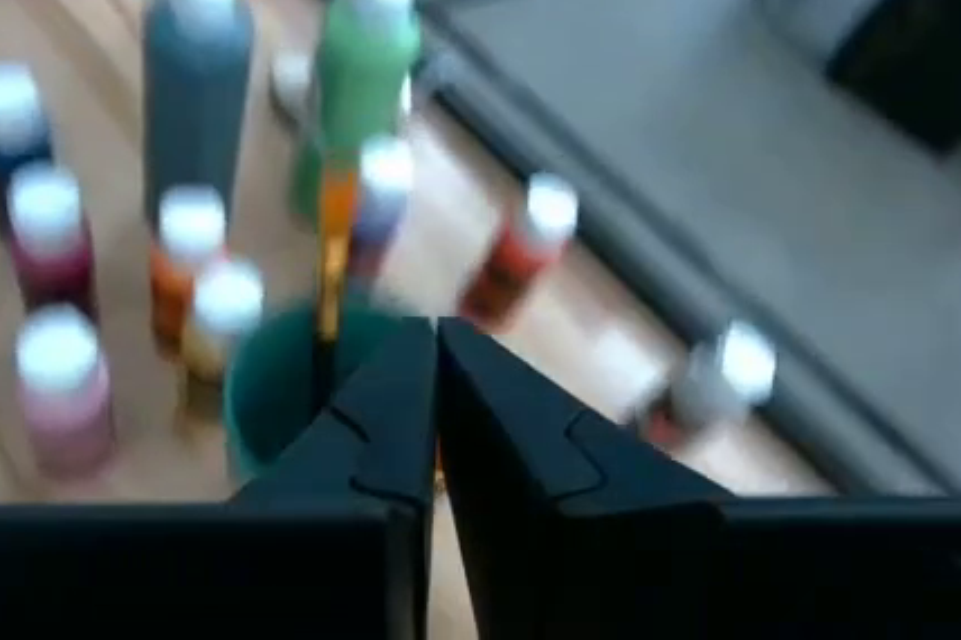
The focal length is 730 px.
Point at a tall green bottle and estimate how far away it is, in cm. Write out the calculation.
Position in the image: (371, 41)
Opposite edges: (315, 77), (398, 97)
Size in pixels = √((398 − 315)² + (97 − 77)²) = 85 px
Real size ≈ 4.2 cm
Distance from the camera = focal length × real size / size in pixels = 730 × 4.2 / 85 = 36.1 cm
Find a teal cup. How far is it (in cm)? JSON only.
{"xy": [266, 378], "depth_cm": 26.8}
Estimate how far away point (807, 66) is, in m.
2.477
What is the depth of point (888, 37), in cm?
230.0
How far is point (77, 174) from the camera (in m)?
0.426
